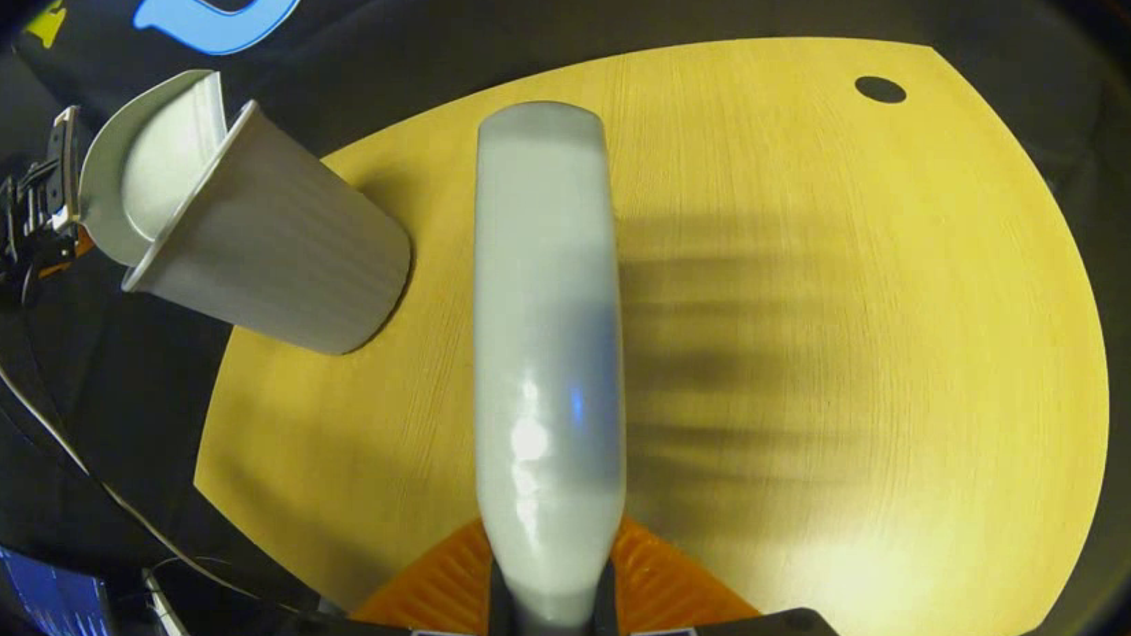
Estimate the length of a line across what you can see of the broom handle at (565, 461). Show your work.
True span ≈ 3.5 cm
Endpoints: (476, 463), (624, 461)
Apparent span = sqrt((624 - 476)^2 + (463 - 461)^2) = 148 px
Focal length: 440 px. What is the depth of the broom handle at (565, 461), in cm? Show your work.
Depth = focal length * true span / apparent span = 440 * 3.5 / 148 = 10.4 cm
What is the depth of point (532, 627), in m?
0.091
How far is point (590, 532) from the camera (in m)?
0.095
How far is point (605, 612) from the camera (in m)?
0.084
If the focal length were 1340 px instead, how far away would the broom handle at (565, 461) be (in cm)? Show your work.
Depth = focal length * true span / apparent span = 1340 * 3.5 / 148 = 31.7 cm
